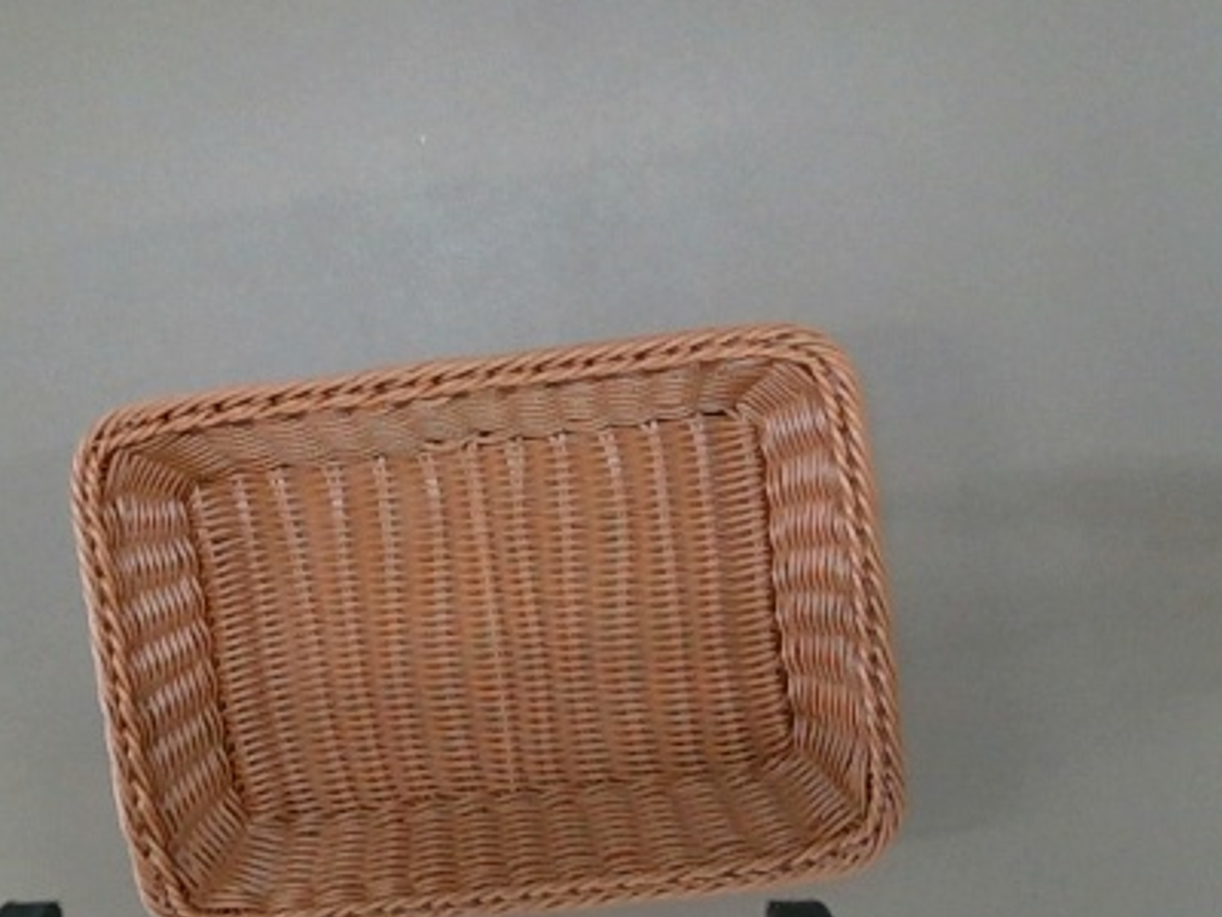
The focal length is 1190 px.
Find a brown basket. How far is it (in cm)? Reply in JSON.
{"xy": [505, 634], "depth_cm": 57.2}
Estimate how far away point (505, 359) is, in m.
0.508
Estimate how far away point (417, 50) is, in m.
0.561
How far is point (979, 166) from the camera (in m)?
0.557
